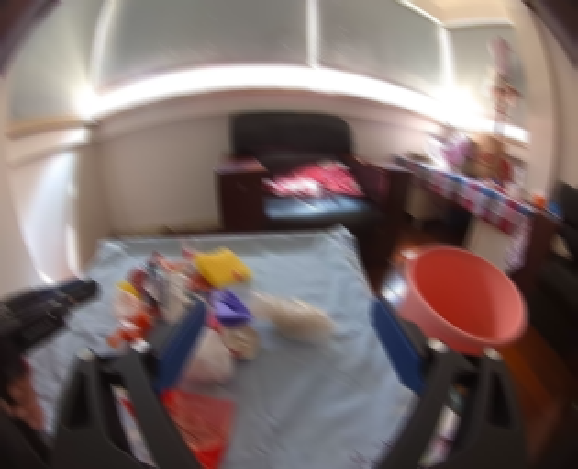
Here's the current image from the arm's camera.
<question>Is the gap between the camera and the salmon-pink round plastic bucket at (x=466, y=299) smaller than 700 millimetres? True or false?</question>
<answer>true</answer>
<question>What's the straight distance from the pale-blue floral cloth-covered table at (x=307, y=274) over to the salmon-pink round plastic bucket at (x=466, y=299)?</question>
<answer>Around 316 millimetres.</answer>
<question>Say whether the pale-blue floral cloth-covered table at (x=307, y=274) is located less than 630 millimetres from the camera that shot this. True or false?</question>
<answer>true</answer>
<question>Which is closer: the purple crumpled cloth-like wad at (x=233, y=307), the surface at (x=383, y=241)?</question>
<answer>The purple crumpled cloth-like wad at (x=233, y=307) is nearer.</answer>
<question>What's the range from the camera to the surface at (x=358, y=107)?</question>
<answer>1387 millimetres from the camera.</answer>
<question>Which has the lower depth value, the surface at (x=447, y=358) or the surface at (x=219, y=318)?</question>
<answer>That's the surface at (x=447, y=358).</answer>
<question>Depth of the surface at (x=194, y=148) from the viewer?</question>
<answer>It's 1274 millimetres away.</answer>
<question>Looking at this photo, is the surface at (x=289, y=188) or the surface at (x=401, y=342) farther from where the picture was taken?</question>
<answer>That's the surface at (x=289, y=188).</answer>
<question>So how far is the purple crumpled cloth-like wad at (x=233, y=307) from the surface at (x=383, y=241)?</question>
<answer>Roughly 1011 millimetres.</answer>
